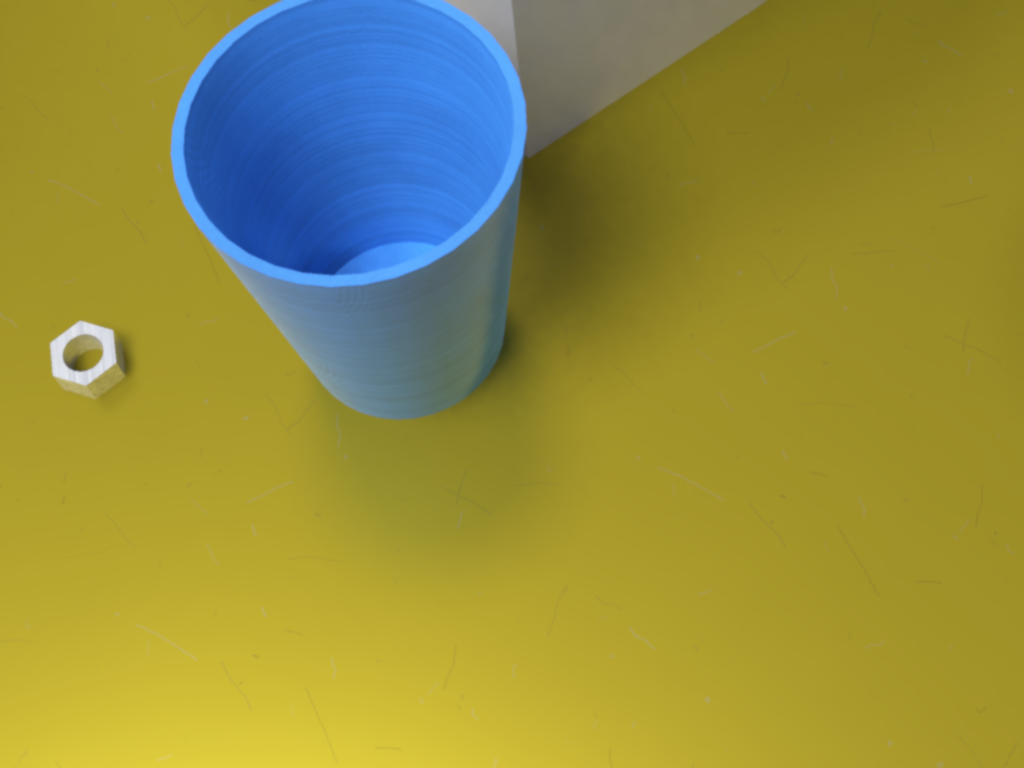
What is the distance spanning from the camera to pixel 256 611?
0.458 m

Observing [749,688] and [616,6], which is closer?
[749,688]

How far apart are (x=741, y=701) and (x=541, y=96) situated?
0.190 m

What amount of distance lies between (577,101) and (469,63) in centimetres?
9.8

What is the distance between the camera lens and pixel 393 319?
1.313 feet

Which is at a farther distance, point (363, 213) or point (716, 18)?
point (716, 18)

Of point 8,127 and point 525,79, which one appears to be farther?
point 8,127

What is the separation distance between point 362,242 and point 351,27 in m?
0.090

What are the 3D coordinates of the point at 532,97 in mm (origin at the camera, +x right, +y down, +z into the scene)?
(6, -87, 488)

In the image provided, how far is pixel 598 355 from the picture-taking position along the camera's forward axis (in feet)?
1.588

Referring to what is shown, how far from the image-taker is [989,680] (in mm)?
436

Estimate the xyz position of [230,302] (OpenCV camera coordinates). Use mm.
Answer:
(-87, -25, 500)

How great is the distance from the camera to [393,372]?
438 millimetres

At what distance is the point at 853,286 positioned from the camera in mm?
488

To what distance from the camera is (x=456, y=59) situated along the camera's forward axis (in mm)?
418

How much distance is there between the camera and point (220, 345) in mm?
494

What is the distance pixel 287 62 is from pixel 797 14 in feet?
0.625

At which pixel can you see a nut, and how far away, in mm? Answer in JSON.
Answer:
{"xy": [78, 345], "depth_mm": 492}
